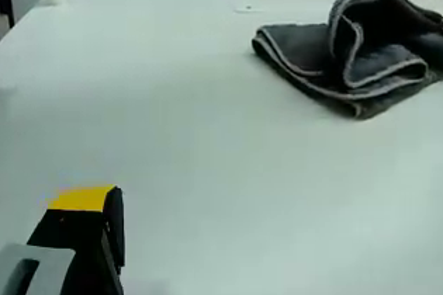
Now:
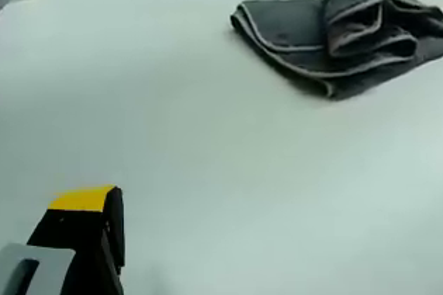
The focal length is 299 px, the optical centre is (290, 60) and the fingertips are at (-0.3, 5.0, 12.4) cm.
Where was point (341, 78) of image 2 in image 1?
[361, 100]
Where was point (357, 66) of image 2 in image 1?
[374, 89]
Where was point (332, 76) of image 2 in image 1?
[353, 98]
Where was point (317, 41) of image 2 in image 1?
[332, 62]
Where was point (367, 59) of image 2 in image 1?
[383, 82]
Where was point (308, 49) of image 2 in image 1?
[326, 72]
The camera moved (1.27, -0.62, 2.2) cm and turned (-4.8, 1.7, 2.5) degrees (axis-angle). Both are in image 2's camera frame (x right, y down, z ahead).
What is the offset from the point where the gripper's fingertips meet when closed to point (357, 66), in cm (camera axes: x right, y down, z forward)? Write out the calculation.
Match in image 1: (374, 89)
Lens distortion: small
Corrected for the turn = (374, 89) rotated by (4.8, -1.7, -2.5) degrees = (365, 60)
Shift in x = 365 - 357 = 8 px, too small to triangulate
Depth: about 29.3 cm
Right of the camera: about 6.8 cm
Down from the camera: about 0.6 cm
Offset = (right, down, depth) - fingertips = (6.8, 0.6, 29.3) - (-0.3, 5.0, 12.4) = (7.1, -4.4, 16.9) cm
Between the fingers? no
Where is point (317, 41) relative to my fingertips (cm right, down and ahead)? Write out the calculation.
Match in image 1: (332, 62)
Lens distortion: small
Corrected for the turn = (332, 62) rotated by (4.8, -1.7, -2.5) degrees = (323, 35)
Shift in x = 323 - 317 = 6 px, too small to triangulate
Depth: about 32.8 cm
Right of the camera = (x - centre x) * depth / focal length = (317 - 290) * 32.8 / 299 = 3.0 cm
Down from the camera = (y - centre y) * depth / focal length = (41 - 60) * 32.8 / 299 = -2.1 cm
Offset = (right, down, depth) - fingertips = (3.0, -2.1, 32.8) - (-0.3, 5.0, 12.4) = (3.3, -7.1, 20.4) cm
Between the fingers? no
